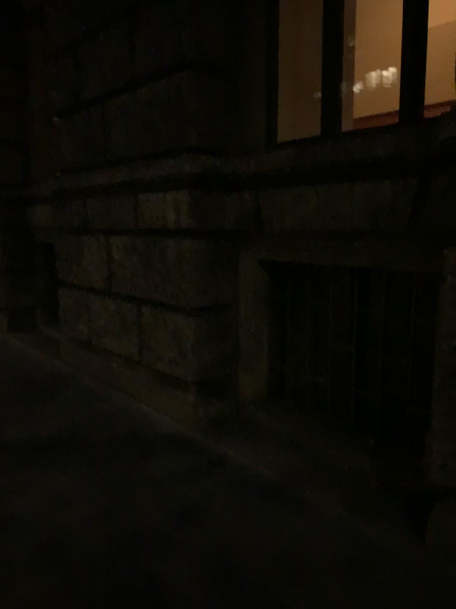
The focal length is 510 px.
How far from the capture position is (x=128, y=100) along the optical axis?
3.65 m

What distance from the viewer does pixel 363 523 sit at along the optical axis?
91.6 inches

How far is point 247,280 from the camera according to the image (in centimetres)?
349

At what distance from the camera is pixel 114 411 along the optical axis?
3.83 metres

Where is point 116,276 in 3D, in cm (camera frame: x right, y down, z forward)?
(-89, -17, 407)

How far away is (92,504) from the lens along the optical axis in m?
2.58

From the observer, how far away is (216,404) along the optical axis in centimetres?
350

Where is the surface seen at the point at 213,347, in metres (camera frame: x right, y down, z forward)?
(-0.09, 0.34, 3.47)

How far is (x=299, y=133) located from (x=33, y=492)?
3.14 meters

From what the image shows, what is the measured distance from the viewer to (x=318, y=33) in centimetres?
407

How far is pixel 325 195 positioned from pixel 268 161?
43 centimetres

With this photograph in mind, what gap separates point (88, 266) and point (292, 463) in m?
2.58

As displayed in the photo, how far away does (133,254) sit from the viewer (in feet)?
12.6

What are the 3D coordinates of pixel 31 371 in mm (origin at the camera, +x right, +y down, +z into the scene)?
(-1871, 698, 4840)

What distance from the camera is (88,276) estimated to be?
450cm
